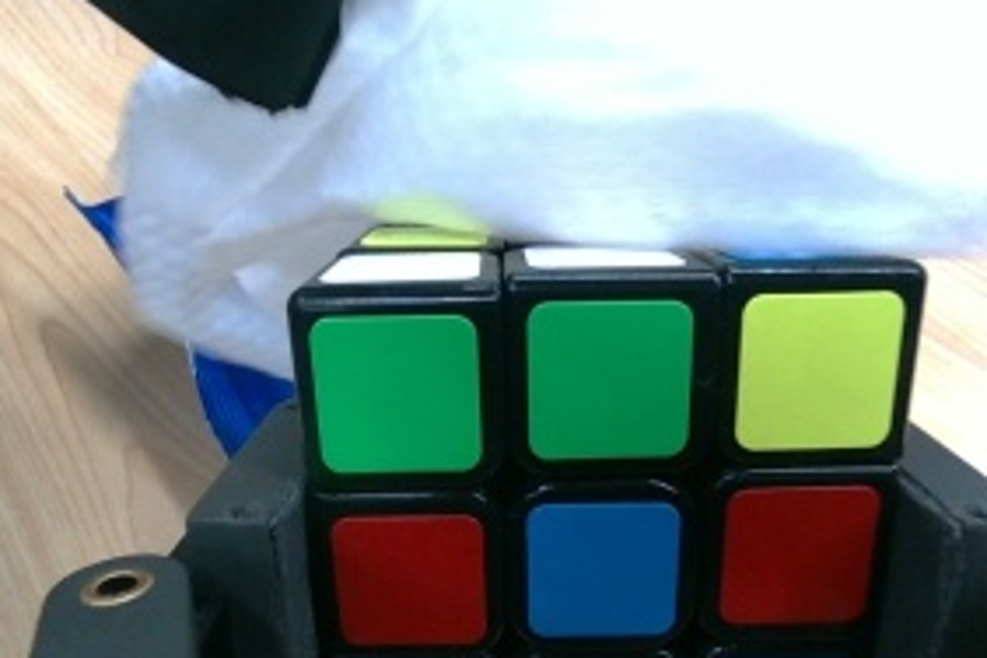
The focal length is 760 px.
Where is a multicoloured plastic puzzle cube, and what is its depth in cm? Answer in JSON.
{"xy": [603, 418], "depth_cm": 7.3}
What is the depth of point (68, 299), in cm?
23.8
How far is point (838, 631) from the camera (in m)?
0.080
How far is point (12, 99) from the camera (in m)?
0.315
